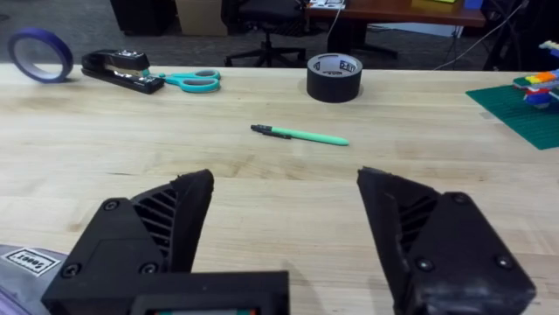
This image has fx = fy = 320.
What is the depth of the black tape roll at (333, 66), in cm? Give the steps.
Actual span: about 8.7 cm
Edges: (307, 76), (360, 79)
Apparent span = sqrt((360 - 307)^2 + (79 - 76)^2) = 53 px
Distance = focal length * actual span / apparent span = 320 * 8.7 / 53 = 52.5 cm
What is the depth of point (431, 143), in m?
0.455
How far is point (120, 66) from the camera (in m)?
0.574
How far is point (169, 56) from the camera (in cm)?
293.5
